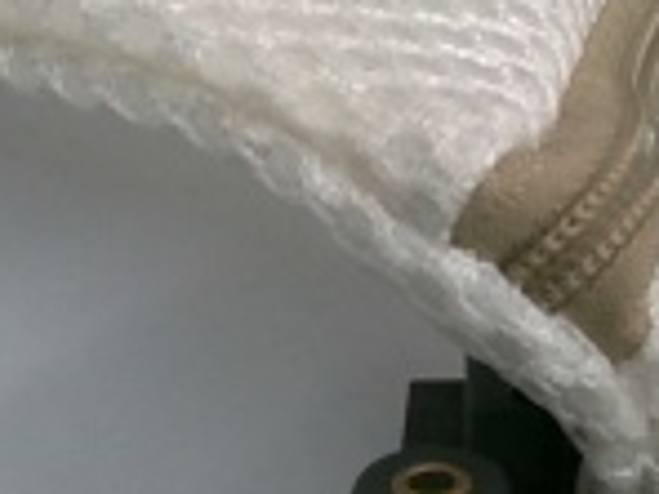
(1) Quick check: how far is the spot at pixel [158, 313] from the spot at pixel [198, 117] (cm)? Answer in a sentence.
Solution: A straight line from the spot at pixel [158, 313] to the spot at pixel [198, 117] would be 3.7 centimetres long.
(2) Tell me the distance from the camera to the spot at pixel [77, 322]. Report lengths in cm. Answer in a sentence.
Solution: The distance from the camera to the spot at pixel [77, 322] is 11.3 centimetres.
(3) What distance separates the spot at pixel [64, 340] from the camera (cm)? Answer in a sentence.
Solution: The spot at pixel [64, 340] has a depth from the camera of 11.1 centimetres.
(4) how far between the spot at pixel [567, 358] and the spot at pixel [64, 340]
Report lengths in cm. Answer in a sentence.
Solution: Measured point to point, the spot at pixel [567, 358] and the spot at pixel [64, 340] are 6.0 centimetres apart.
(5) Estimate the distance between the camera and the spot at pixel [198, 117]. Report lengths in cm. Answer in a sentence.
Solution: The camera is separated from the spot at pixel [198, 117] by 8.6 centimetres.
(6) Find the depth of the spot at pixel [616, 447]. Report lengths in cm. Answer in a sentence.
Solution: The spot at pixel [616, 447] has a depth from the camera of 7.2 centimetres.
